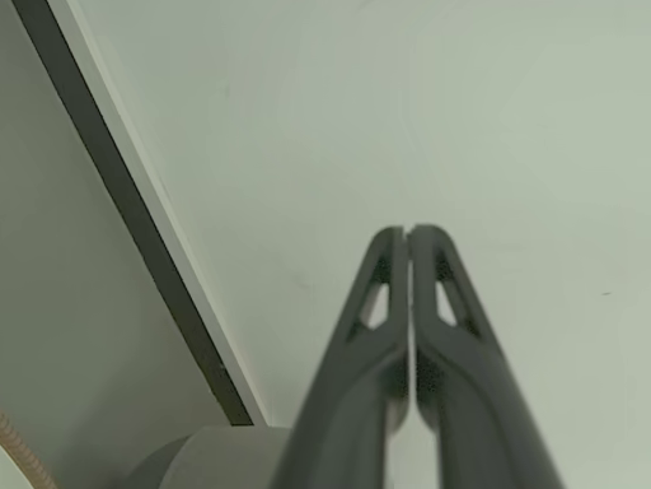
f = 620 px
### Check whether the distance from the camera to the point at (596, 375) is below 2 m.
Yes

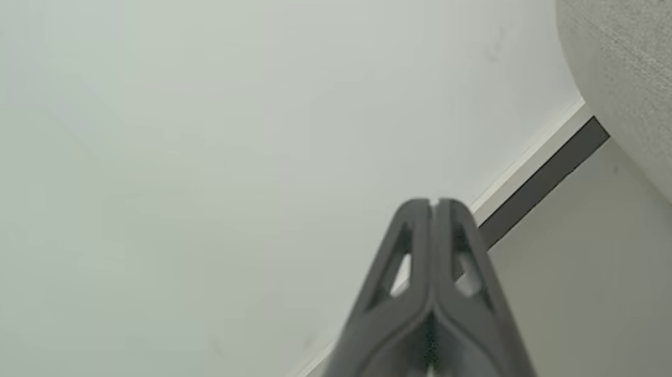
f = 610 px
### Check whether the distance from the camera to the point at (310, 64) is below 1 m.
Yes

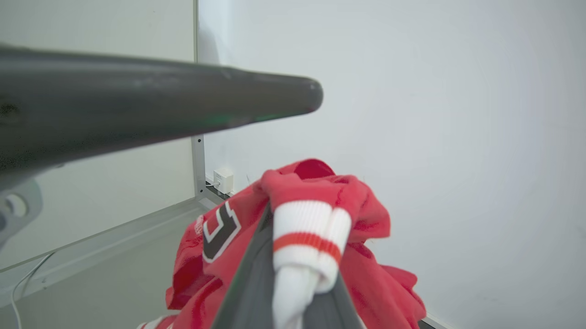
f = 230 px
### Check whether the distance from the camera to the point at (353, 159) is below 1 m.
Yes

